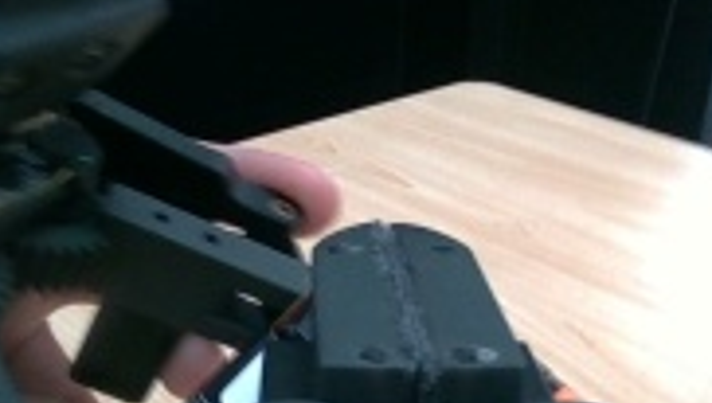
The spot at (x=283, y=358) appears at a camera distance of 3.4 in.
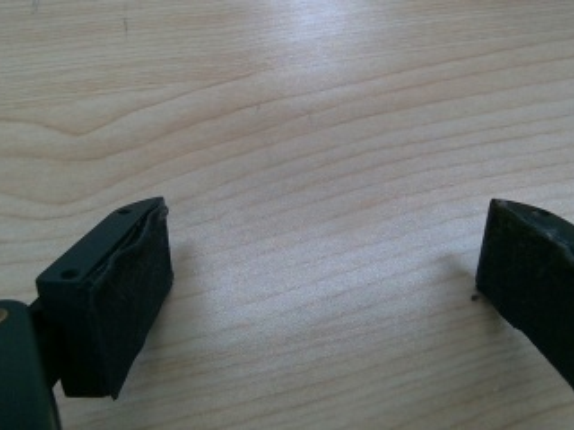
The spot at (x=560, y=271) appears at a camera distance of 2.6 in.
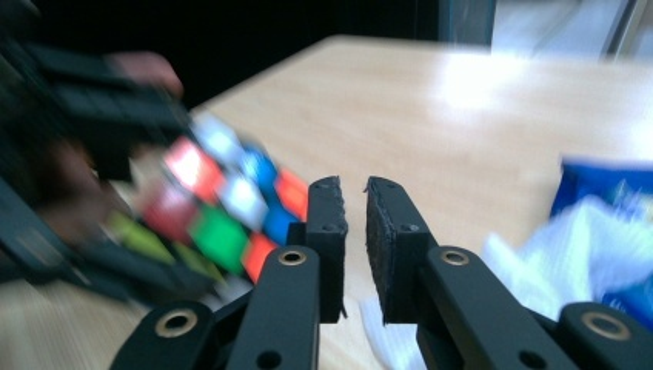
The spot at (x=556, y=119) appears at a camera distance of 12.4 in.
